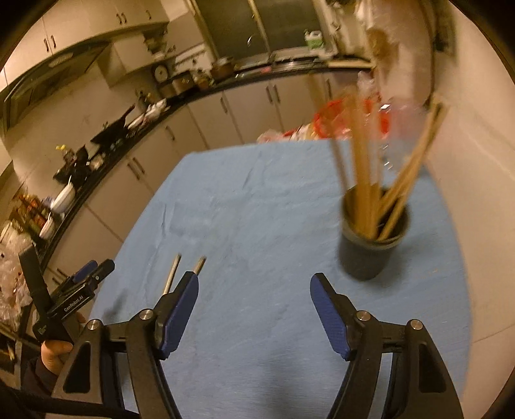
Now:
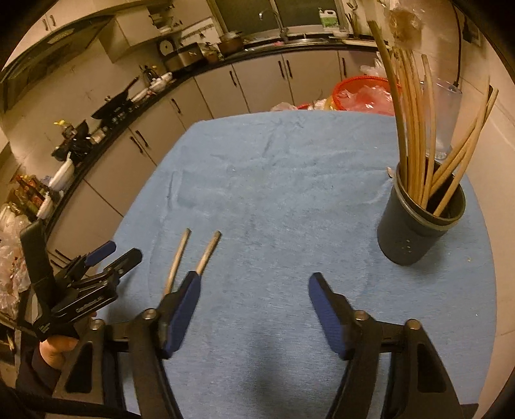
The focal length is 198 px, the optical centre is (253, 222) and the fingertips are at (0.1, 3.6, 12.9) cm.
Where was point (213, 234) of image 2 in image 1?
[199, 258]
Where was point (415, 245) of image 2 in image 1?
[369, 263]
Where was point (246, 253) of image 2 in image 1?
[225, 274]
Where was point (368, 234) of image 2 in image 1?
[329, 254]
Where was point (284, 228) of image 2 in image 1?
[257, 252]
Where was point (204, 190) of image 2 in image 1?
[192, 220]
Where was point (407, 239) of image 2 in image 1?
[362, 258]
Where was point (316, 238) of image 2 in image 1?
[284, 259]
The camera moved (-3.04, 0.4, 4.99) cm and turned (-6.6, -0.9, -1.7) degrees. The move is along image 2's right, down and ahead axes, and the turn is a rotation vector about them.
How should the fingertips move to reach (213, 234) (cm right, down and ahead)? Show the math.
In image 1: (199, 258)
Lens distortion: too large to triangulate
Depth by eye ~ 27.5 cm
Right of the camera = (x - centre x) * depth / focal length = (213 - 253) * 27.5 / 198 = -5.6 cm
Down from the camera = (y - centre y) * depth / focal length = (234 - 222) * 27.5 / 198 = 1.7 cm
From the fingertips = (right, down, depth) - fingertips = (-5.6, 1.7, 27.5) - (0.1, 3.6, 12.9) = (-5.7, -1.9, 14.6) cm
Between the fingers? no
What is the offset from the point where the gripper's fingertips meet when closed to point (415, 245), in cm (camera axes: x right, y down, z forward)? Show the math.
In image 1: (369, 263)
Lens distortion: too large to triangulate
Depth by eye ~ 14.0 cm
Right of the camera ~ 15.3 cm
Down from the camera ~ 2.2 cm
From the fingertips = (right, down, depth) - fingertips = (15.3, 2.2, 14.0) - (0.1, 3.6, 12.9) = (15.2, -1.4, 1.1) cm
Between the fingers? no
